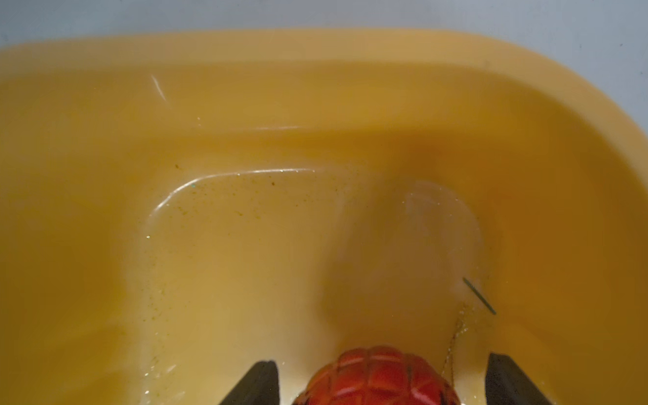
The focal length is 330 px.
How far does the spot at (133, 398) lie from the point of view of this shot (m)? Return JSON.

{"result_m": 0.126}

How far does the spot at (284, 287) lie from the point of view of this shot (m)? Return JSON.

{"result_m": 0.126}

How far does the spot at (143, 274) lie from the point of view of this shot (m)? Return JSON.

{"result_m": 0.127}

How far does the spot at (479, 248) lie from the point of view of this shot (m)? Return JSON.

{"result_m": 0.118}

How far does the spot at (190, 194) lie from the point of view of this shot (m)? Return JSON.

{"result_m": 0.127}

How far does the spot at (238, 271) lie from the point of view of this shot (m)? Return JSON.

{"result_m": 0.127}

